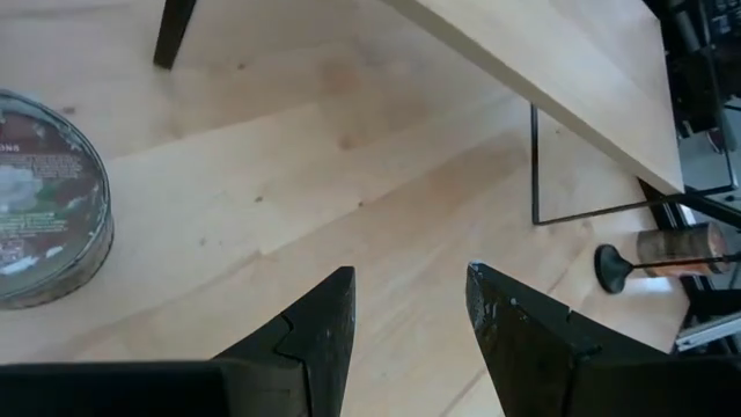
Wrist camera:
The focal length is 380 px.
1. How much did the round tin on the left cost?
Can't tell from the photo
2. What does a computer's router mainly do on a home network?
Passes data between networks
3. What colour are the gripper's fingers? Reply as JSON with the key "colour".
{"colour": "black"}
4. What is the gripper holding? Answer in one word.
Nothing
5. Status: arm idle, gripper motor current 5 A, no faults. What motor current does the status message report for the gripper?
The gripper motor current is 5 A.
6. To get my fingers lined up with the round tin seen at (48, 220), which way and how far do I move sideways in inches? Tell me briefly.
From here, 5.1 inches to the left.
